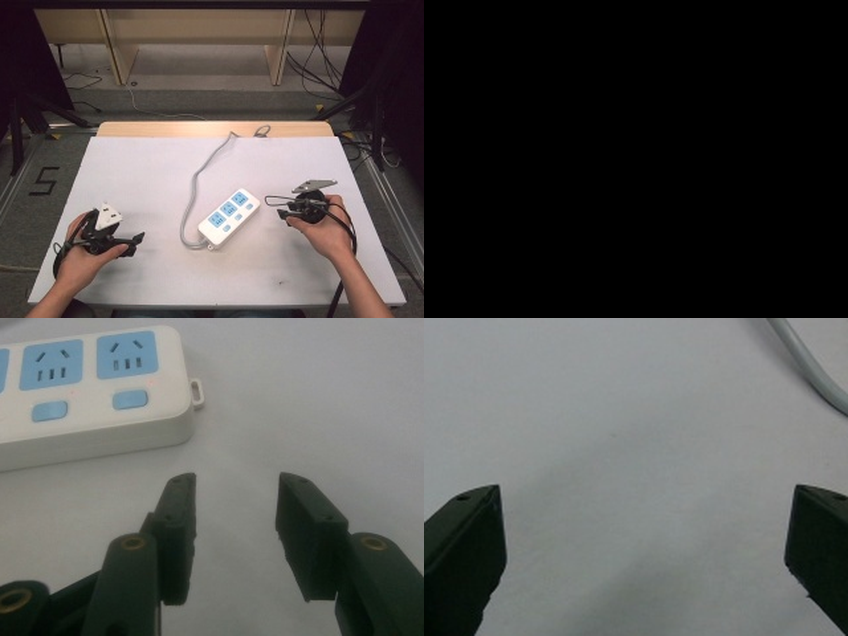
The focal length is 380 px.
Question: Checking: how far is the spot at [437, 610] from my camera right now in cm? Format: JSON
Answer: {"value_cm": 6.4}

Question: Checking: how far is the spot at [549, 551] from my camera right now in cm? Format: JSON
Answer: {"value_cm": 14.9}

Question: Checking: how far is the spot at [589, 551] from my camera right now in cm? Format: JSON
Answer: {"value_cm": 14.9}

Question: Checking: how far is the spot at [465, 381] from my camera right now in cm? Format: JSON
Answer: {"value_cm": 20.1}

Question: Checking: how far is the spot at [661, 516] from my camera right now in cm? Format: JSON
Answer: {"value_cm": 15.5}

